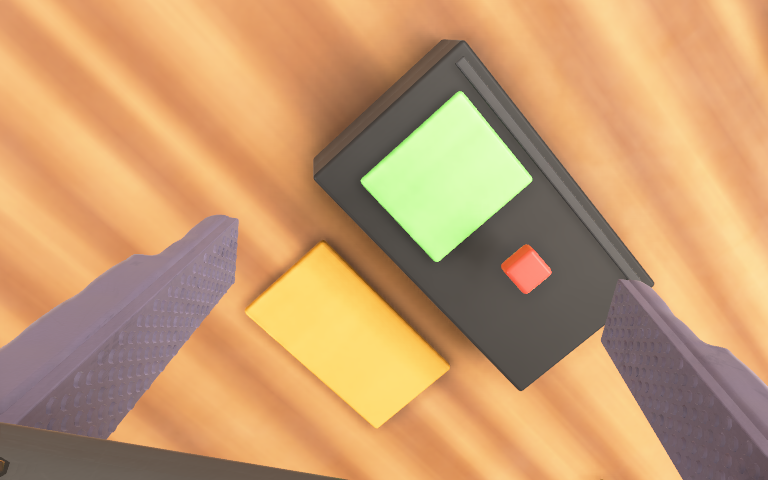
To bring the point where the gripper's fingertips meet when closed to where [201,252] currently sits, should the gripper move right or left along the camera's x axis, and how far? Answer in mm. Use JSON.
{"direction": "left", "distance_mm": 65}

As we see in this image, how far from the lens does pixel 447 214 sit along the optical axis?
0.914 feet

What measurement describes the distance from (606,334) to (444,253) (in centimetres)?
9.7

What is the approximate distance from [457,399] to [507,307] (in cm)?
9.4

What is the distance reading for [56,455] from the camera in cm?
7.2

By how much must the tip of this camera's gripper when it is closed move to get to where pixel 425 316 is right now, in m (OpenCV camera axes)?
(0.011, 0.030, 0.141)

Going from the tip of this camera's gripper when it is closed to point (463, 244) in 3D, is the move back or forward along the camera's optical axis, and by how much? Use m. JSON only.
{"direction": "forward", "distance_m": 0.081}

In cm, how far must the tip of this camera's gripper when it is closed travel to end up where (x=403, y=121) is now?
8.9

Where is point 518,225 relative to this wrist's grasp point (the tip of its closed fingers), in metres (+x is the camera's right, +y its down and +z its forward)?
(0.051, -0.021, 0.081)

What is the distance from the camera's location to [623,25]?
0.307m

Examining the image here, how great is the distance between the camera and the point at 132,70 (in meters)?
0.288

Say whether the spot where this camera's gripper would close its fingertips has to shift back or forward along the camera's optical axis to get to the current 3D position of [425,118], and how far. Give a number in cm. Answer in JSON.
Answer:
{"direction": "forward", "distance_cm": 6.0}

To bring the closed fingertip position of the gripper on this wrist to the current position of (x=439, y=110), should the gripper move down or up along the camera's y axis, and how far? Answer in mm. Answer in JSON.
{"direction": "up", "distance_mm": 70}

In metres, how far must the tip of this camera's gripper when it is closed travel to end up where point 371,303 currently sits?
0.131

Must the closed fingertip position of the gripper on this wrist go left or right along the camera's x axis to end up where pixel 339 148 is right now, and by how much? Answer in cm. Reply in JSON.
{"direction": "left", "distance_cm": 3.3}

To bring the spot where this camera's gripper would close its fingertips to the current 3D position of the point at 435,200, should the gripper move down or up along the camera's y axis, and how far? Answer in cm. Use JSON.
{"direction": "up", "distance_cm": 3.2}

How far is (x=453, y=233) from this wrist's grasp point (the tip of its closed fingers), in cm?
7.9

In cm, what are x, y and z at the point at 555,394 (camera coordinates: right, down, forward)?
(10.7, 9.6, 37.6)

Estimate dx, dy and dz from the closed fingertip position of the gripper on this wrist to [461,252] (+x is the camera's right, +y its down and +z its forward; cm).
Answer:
(2.4, -0.8, 8.2)

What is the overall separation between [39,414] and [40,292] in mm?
252
